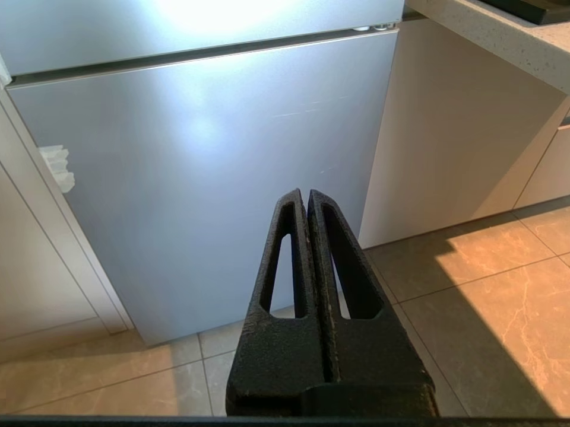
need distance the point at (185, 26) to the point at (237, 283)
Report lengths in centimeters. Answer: 64.0 centimeters
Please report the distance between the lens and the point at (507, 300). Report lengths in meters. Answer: 1.209 meters
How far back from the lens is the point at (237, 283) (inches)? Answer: 39.5 inches
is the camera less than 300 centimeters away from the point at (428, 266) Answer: yes
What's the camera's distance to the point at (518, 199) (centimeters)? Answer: 128.9 centimeters
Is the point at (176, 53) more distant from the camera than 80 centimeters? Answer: no
